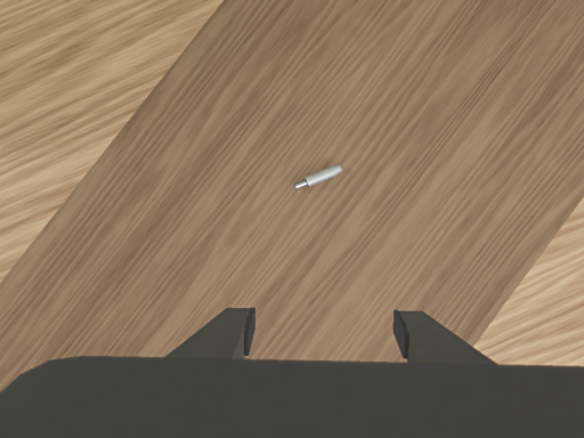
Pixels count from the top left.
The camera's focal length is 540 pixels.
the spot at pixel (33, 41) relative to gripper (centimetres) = left by 24.4; up by 12.0; forward by 32.7
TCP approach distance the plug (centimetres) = 30.0
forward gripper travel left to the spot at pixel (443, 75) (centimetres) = 33.6
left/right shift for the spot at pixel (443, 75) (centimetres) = right by 11.2
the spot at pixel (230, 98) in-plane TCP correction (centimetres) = left by 7.3; up by 7.2
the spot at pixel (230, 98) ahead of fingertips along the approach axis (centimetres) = 32.3
